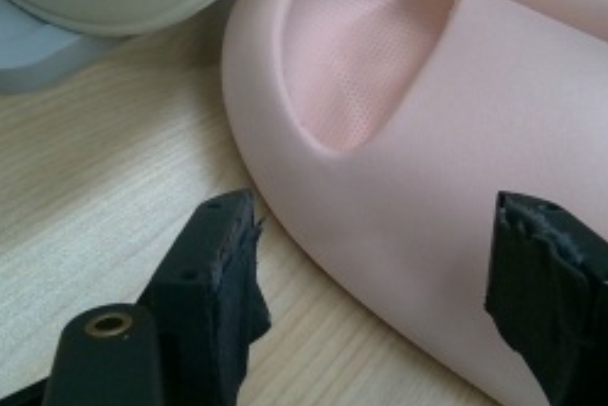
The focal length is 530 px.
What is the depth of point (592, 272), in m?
0.075
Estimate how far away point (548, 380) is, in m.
0.085
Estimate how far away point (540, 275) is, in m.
0.087
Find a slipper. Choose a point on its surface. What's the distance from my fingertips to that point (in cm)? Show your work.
Where the fingertips would meet: pixel (369, 234), depth ≈ 11.2 cm
Slipper: pixel (421, 99), depth ≈ 14.3 cm
Forward = object depth - fingertip depth = 14.3 - 11.2 = 3.1 cm
Right of the fingertips ≈ 1.7 cm
Down from the fingertips ≈ -3.6 cm
Straight-line distance = √(forward² + right² + down²) = √(3.1² + 1.7² + (-3.6)²) = 5.0 cm
